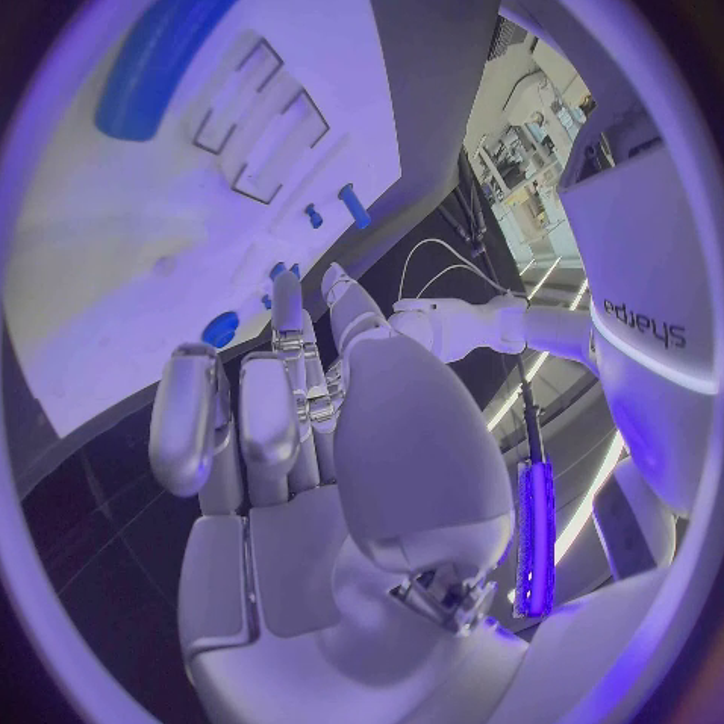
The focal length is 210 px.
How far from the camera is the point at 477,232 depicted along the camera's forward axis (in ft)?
1.953

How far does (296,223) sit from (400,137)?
0.503 ft

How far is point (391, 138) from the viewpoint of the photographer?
18.2 cm

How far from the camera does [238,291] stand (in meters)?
0.231

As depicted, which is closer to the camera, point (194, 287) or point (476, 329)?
point (194, 287)

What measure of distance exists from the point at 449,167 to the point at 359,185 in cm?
29.1

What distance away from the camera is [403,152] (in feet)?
0.721

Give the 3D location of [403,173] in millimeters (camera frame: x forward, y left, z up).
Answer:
(274, -69, 243)

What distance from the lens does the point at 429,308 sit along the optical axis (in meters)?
0.366

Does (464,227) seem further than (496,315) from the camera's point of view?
Yes

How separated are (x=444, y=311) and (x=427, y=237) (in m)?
0.390

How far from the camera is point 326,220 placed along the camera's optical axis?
243 millimetres

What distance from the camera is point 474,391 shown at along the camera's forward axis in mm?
1051

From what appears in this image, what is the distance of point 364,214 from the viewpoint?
210 millimetres

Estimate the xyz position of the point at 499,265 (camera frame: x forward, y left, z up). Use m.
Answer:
(1.125, -0.908, 0.506)

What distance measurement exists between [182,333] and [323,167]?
226 millimetres

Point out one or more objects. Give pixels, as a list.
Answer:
- cylinder [156,61]

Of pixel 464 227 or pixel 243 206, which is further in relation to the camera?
pixel 464 227
